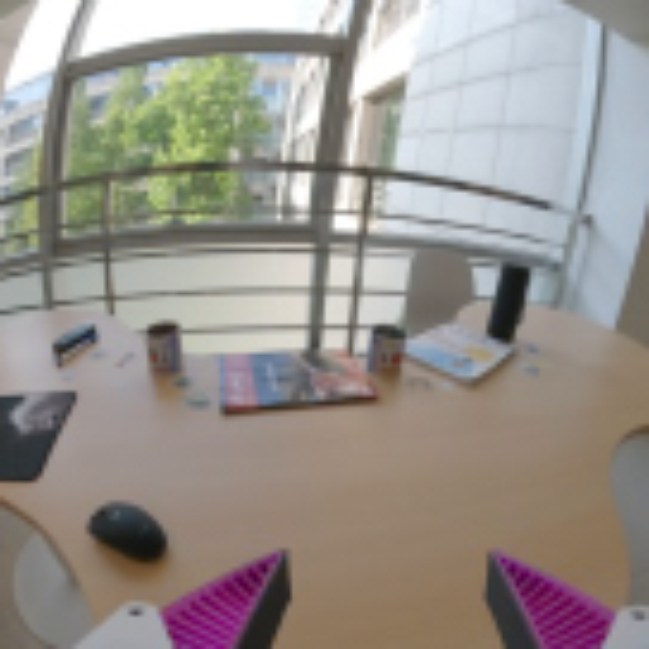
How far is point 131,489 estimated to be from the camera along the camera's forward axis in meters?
0.481

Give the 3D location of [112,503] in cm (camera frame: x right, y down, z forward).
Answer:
(-26.3, 19.5, 41.9)

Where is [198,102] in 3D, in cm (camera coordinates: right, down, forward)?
(-65.7, -112.5, 178.3)

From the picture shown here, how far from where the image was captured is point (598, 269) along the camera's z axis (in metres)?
2.052

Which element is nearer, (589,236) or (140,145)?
(140,145)

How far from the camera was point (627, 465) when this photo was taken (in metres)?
1.715

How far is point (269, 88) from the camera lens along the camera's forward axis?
1.831 meters

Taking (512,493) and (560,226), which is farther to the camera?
(560,226)

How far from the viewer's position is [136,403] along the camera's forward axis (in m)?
0.670

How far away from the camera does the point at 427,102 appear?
94.95 inches

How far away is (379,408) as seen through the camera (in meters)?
0.696

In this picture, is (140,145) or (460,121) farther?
(460,121)

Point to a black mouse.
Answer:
(131, 532)

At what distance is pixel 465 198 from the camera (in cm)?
211.8

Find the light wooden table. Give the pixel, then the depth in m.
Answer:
(379, 470), 0.548 m

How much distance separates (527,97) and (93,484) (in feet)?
11.079

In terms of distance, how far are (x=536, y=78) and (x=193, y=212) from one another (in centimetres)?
256.6

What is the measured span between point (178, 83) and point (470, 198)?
1658 mm

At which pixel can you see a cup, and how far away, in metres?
(169, 345), 0.753 metres

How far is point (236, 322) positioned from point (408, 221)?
1.036 meters
